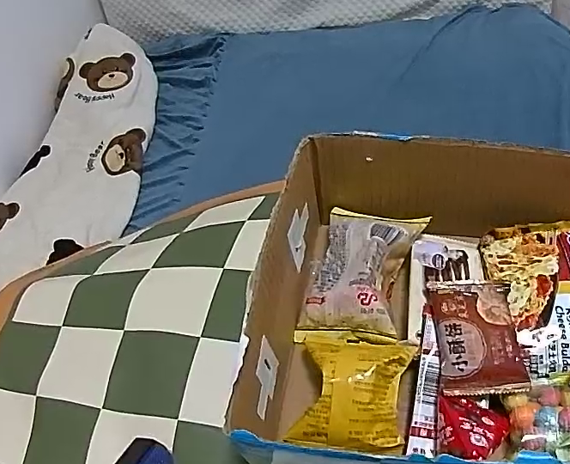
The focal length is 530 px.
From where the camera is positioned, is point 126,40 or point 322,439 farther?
point 126,40

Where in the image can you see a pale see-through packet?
(353, 275)

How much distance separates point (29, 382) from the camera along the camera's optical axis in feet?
1.559

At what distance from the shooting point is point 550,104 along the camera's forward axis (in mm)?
1539

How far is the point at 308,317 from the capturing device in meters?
0.451

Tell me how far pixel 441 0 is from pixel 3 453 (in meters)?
2.236

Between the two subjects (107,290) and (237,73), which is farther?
(237,73)

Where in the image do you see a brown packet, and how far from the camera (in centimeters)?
(474, 340), 38.3 centimeters

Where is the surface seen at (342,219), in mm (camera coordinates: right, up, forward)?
(54, 12, 489)

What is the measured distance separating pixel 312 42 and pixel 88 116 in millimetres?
881

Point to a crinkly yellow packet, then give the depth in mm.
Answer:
(353, 398), 375 mm

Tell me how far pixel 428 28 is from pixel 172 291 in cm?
180.4

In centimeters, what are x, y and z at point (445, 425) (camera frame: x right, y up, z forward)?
(11.3, -14.0, 35.0)

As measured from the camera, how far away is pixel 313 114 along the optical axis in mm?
1579

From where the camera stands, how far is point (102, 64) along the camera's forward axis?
5.242ft

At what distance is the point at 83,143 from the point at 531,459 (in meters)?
1.392

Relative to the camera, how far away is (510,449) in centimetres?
35.9

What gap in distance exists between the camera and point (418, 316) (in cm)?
42.0

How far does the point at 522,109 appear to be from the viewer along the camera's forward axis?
153.2cm

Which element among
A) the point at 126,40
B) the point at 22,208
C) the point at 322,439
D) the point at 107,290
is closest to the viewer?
the point at 322,439
